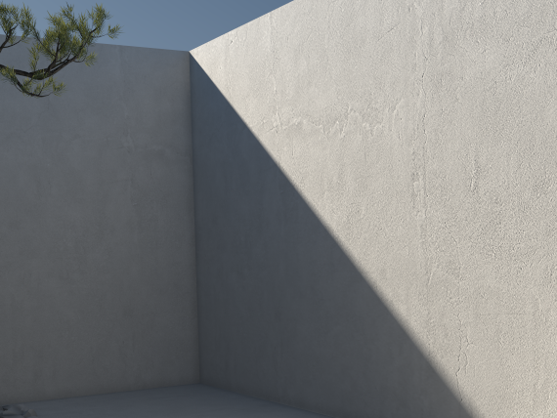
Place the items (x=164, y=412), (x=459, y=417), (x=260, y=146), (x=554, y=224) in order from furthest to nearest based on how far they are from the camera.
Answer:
1. (x=260, y=146)
2. (x=164, y=412)
3. (x=459, y=417)
4. (x=554, y=224)

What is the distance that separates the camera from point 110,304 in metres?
6.75

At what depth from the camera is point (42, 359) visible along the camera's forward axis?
642 centimetres

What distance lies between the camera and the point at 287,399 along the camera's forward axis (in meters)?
6.00

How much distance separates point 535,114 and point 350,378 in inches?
80.4

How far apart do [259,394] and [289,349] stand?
0.56 meters

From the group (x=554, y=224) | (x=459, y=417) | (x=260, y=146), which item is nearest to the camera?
(x=554, y=224)

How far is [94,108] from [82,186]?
2.01 feet

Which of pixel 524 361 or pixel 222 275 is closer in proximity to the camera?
pixel 524 361

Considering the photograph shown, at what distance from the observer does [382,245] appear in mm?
5162

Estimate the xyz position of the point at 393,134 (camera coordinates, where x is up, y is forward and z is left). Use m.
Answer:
(0.42, 5.10, -0.65)

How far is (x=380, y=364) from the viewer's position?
203 inches

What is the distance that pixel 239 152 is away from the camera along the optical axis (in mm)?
6562

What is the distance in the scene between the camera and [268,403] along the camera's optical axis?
609 centimetres

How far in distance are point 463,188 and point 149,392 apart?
3259 millimetres

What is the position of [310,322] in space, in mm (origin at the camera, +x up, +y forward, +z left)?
(-762, 5778, -213)

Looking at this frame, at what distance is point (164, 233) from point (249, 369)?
1372 millimetres

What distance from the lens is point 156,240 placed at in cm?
700

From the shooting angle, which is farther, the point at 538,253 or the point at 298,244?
the point at 298,244

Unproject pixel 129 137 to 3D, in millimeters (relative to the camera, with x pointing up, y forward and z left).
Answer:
(573, 6926, 1191)

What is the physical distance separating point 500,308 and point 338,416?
1566 millimetres

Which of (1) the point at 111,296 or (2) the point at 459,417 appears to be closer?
(2) the point at 459,417

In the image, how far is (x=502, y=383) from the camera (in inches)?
172
